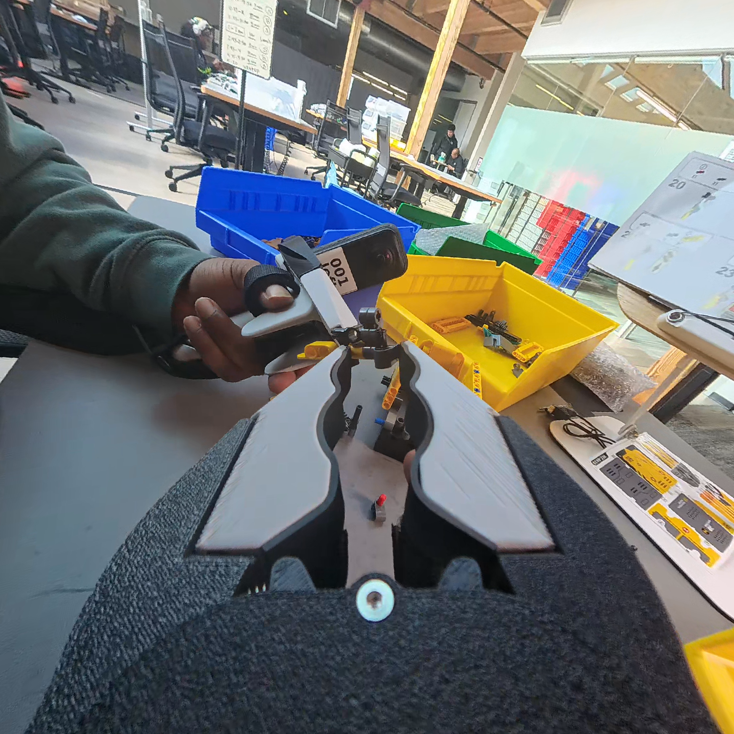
Of the spot at pixel (x=694, y=622) and the spot at pixel (x=592, y=347), the more distant from the viewpoint is the spot at pixel (x=592, y=347).
The spot at pixel (x=205, y=131) has a depth from the camera of 2.650 metres.
The range from the camera to the spot at pixel (x=541, y=208) is 4.863 metres.
Relative to the camera, the spot at pixel (x=420, y=262) sits at a depth of 0.451 metres.
The depth of the spot at pixel (x=358, y=138) is 4.063 metres.
